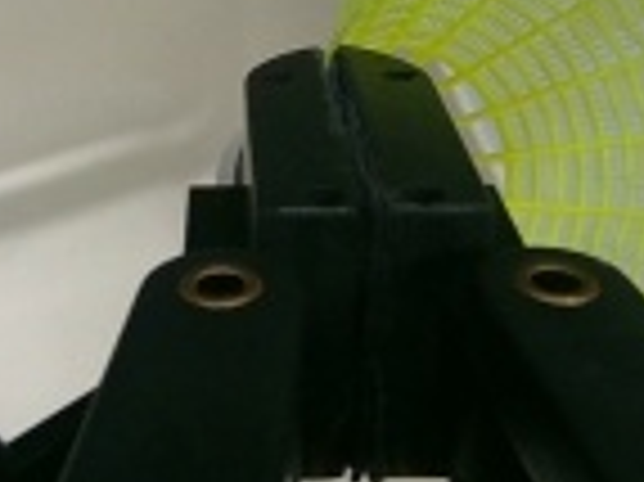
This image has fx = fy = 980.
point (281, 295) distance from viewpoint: 8.0 centimetres.
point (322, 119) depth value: 11.2 centimetres.
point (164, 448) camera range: 6.3 centimetres.
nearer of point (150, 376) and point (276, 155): Point (150, 376).
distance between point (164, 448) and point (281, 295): 2.0 centimetres.
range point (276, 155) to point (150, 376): 3.6 centimetres.
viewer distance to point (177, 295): 7.9 centimetres.
